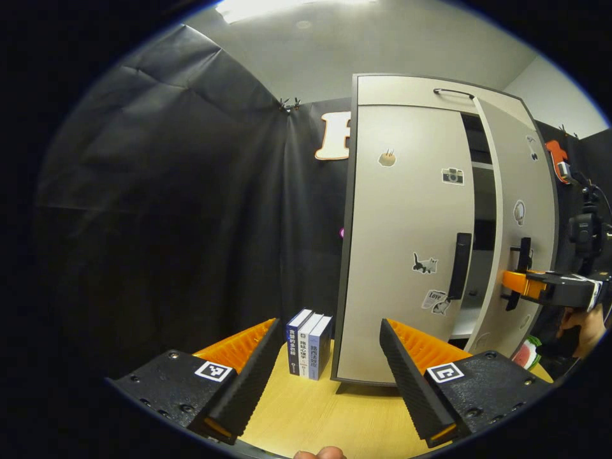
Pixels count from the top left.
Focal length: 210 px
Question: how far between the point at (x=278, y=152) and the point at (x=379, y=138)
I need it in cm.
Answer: I'd say 63.8 centimetres.

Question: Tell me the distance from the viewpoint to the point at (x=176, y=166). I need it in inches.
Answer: 16.6 inches, roughly.

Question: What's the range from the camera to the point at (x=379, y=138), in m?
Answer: Roughly 0.376 metres.

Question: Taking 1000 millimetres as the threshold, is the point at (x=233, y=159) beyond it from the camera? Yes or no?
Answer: No

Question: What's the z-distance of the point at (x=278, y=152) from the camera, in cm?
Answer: It's 91.1 centimetres away.

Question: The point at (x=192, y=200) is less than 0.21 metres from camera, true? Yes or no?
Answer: No

